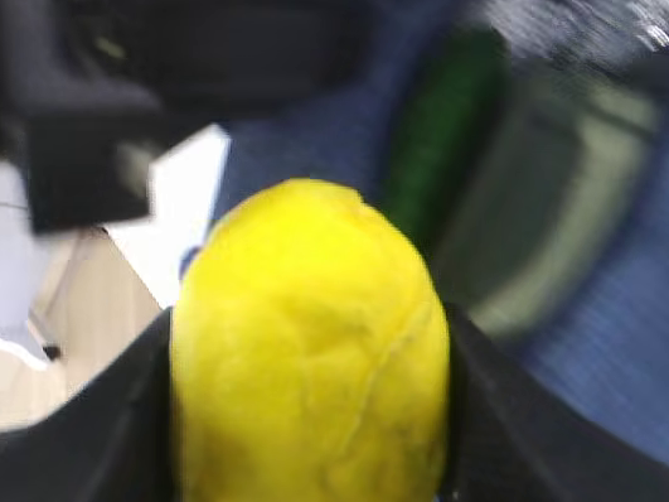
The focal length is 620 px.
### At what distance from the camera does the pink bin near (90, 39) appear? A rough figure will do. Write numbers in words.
not visible

